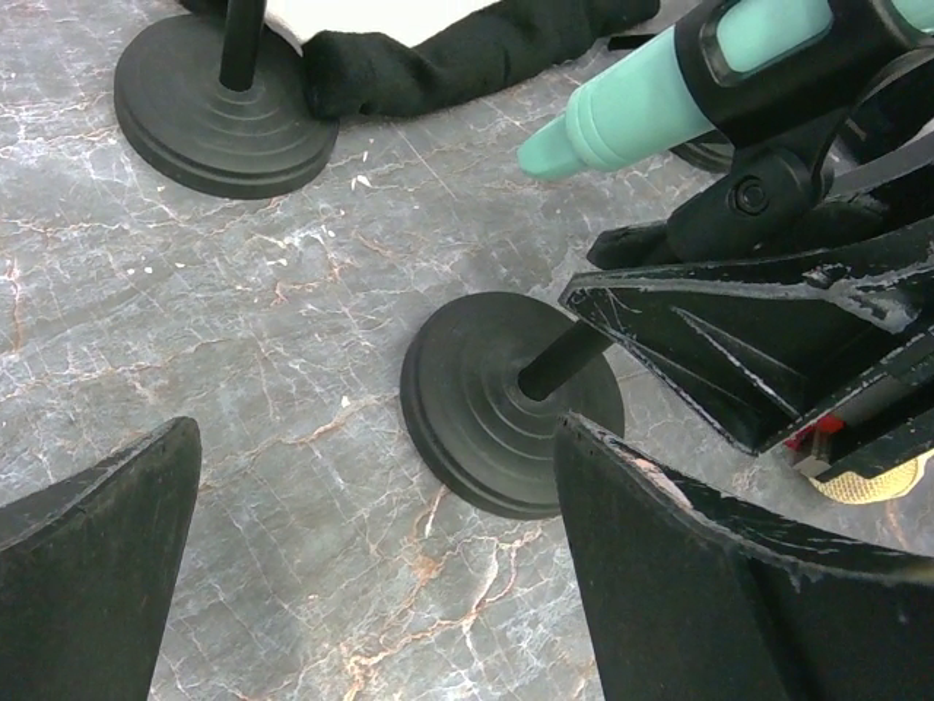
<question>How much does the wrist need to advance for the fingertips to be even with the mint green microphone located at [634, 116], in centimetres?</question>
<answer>9.6 cm</answer>
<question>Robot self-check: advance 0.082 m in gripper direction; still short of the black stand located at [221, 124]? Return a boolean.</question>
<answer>true</answer>
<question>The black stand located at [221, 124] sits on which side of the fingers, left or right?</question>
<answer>left</answer>
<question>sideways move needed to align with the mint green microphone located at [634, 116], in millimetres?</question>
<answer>right: 79 mm</answer>
